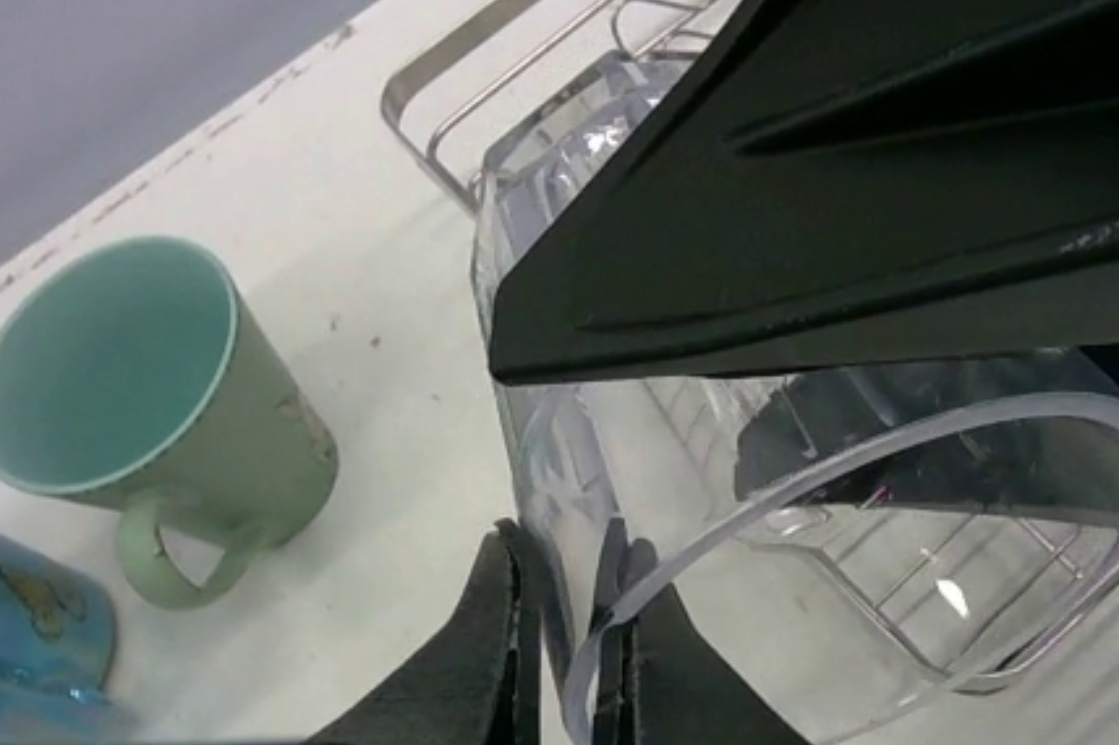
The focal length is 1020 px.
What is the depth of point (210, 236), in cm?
53.0
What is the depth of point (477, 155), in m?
0.511
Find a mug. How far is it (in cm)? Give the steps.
Pixel: (134, 393)
Edges: (40, 287), (259, 551)
Size in pixels = √((259 − 40)² + (551 − 287)²) = 343 px
Physical size ≈ 13.0 cm
Distance = focal length × physical size / size in pixels = 1020 × 13.0 / 343 = 38.7 cm
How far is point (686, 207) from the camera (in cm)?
10.9
